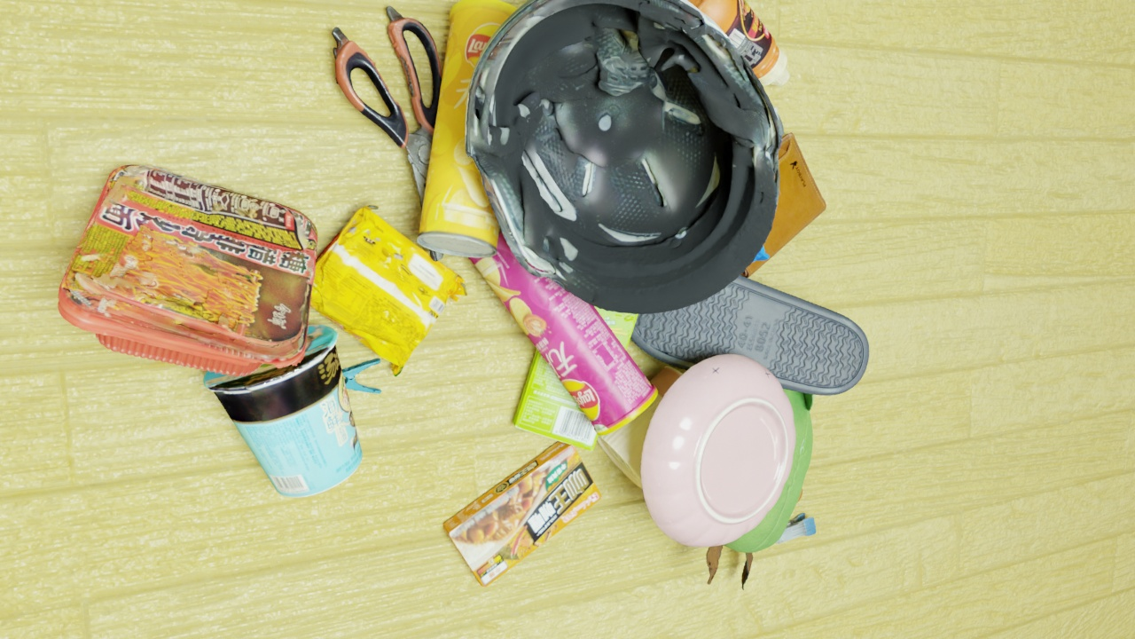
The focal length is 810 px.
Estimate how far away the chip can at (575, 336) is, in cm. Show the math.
Opposite edges: (500, 238), (634, 419)
Actual size across the view ≈ 21.1 cm
Size in the image = √((634 − 500)² + (419 − 238)²) = 225 px
Depth = focal length × actual size ÷ size in the image = 810 × 21.1 ÷ 225 = 76.0 cm
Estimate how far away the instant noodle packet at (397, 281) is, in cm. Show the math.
Opposite edges: (325, 247), (428, 332)
Actual size across the view ≈ 12.0 cm
Size in the image = √((428 − 325)² + (332 − 247)²) = 134 px
Depth = focal length × actual size ÷ size in the image = 810 × 12.0 ÷ 134 = 72.5 cm
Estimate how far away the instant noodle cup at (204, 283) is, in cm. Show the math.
Opposite edges: (67, 268), (307, 337)
Actual size across the view ≈ 19.3 cm
Size in the image = √((307 − 67)² + (337 − 268)²) = 250 px
Depth = focal length × actual size ÷ size in the image = 810 × 19.3 ÷ 250 = 62.5 cm
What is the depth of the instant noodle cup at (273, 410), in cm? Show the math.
Opposite edges: (270, 369), (325, 491)
Actual size across the view ≈ 11.4 cm
Size in the image = √((325 − 270)² + (491 − 369)²) = 134 px
Depth = focal length × actual size ÷ size in the image = 810 × 11.4 ÷ 134 = 68.9 cm
